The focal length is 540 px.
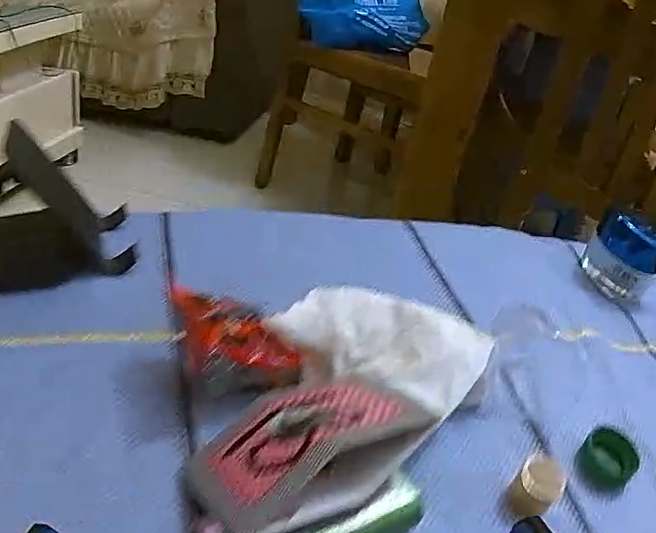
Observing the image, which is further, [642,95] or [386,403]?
[642,95]

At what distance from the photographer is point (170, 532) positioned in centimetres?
16.3

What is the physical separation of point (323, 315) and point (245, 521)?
0.326 feet

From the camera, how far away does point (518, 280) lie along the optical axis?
1.173ft

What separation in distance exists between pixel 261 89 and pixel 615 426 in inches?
60.43

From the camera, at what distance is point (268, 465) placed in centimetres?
16.2

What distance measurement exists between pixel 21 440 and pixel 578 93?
0.845 meters

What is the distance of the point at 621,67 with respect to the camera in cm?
68.2

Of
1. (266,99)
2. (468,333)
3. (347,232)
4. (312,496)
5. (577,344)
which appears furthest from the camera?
(266,99)

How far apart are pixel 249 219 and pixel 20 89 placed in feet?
3.599

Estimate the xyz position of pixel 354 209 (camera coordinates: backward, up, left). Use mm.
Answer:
(-1412, 151, -70)

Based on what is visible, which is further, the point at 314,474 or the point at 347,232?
the point at 347,232

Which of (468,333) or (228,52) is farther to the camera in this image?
(228,52)

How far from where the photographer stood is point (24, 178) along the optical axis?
23.1 centimetres

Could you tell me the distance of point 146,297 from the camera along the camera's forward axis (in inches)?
10.47

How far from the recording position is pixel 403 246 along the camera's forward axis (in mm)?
357

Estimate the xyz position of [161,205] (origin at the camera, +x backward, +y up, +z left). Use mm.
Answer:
(-1251, 155, 392)

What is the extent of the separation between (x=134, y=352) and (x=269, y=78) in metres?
1.532

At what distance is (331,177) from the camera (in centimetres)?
154.2

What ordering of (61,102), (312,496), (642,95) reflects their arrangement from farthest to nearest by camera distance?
(61,102) > (642,95) > (312,496)

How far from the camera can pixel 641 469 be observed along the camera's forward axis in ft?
0.774

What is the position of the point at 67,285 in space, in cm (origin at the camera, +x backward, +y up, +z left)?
(-26.0, -0.6, 13.6)

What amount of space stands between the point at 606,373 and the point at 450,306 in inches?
4.24
